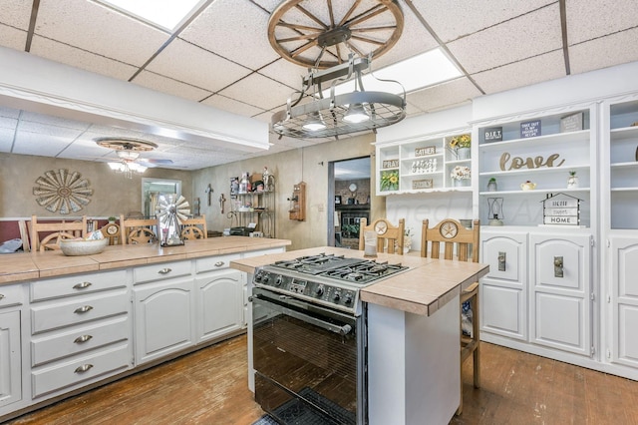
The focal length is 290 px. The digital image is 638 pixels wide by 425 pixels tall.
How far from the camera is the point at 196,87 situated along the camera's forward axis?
2.74 metres

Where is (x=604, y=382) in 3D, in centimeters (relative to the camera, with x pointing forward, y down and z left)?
(222, 129, -217)

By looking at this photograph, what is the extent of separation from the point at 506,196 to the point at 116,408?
3.86 meters

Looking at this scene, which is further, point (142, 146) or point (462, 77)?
point (142, 146)

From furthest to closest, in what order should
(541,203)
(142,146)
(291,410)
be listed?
(142,146) → (541,203) → (291,410)

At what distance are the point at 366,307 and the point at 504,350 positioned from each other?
7.19ft

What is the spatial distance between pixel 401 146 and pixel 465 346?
97.0 inches

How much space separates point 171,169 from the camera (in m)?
7.45

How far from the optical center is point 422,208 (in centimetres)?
375

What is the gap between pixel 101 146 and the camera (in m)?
4.41

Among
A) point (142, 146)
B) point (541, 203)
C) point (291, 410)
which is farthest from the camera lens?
point (142, 146)

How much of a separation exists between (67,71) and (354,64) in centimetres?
235

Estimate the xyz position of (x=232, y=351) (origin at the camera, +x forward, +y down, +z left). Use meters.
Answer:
(2.70, 1.28, 0.80)

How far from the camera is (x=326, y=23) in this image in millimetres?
1707

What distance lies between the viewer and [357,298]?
4.40 ft

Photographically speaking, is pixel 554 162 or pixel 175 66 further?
pixel 554 162

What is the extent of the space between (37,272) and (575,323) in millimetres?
4042

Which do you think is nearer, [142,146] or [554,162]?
[554,162]

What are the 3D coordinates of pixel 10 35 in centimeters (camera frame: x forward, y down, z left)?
(188, -114, 198)

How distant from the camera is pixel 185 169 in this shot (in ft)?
24.9

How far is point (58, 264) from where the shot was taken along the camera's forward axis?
2.00m

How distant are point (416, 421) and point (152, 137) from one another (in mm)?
4622

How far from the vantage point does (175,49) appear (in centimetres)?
206
